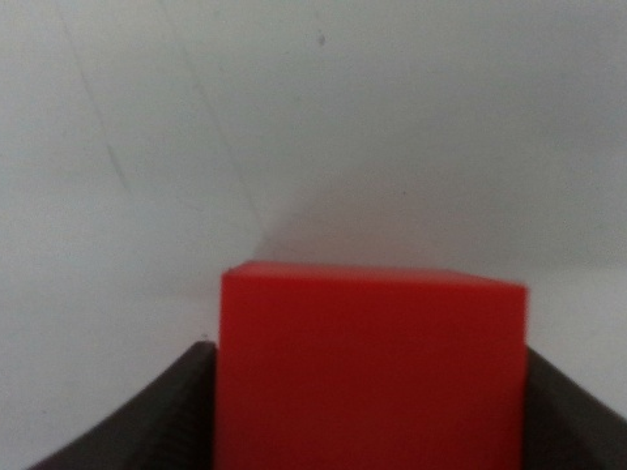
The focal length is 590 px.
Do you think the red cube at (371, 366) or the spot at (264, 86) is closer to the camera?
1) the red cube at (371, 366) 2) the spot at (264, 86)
1

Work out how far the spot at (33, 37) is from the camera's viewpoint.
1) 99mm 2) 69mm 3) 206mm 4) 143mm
4

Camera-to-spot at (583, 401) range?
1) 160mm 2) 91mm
2

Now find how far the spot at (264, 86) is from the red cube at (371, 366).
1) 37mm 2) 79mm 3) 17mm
2

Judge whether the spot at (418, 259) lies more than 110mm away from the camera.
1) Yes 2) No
1

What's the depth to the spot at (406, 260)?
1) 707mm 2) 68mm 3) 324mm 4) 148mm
4

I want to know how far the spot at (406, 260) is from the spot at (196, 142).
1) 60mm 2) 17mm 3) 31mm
1

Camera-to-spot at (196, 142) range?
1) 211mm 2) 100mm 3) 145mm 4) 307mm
3

